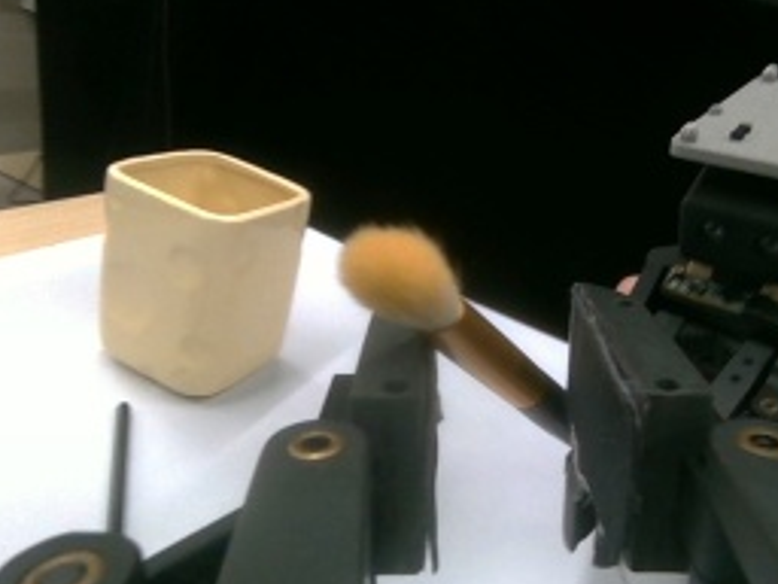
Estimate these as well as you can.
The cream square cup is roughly 9.7 cm across.
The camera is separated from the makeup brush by 9.3 cm.
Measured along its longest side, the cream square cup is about 13.7 cm.
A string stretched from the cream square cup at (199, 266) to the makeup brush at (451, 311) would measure 25.3 cm.
